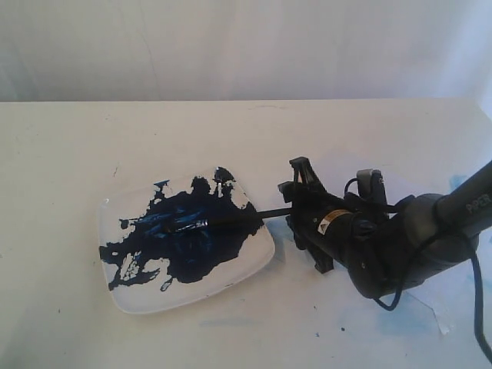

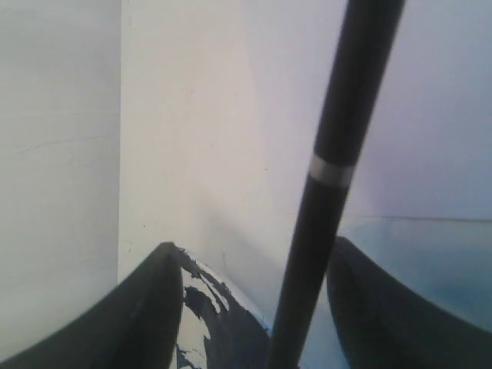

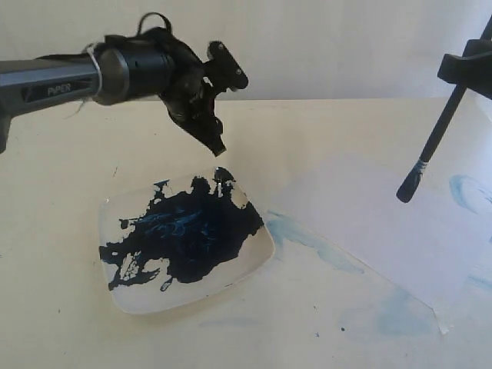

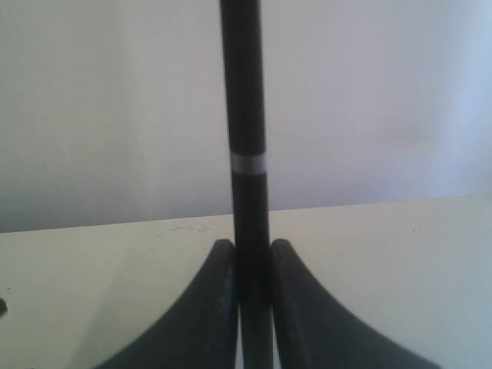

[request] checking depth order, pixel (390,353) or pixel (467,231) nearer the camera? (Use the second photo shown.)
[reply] Pixel (390,353) is closest.
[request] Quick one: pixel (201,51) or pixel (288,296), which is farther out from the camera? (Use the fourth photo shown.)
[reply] That would be pixel (201,51).
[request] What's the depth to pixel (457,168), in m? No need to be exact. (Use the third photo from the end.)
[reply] I'd estimate 0.10 m.
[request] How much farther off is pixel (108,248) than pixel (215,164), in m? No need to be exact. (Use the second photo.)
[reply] Pixel (108,248) is 0.51 m farther back.
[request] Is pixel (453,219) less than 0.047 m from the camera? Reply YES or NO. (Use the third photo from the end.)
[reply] NO
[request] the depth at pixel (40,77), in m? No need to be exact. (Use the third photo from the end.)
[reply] About 0.51 m from the camera.
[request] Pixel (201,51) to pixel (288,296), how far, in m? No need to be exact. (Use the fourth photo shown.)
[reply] Roughly 0.55 m in a straight line.
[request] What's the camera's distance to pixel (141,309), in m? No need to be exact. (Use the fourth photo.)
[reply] About 0.51 m.
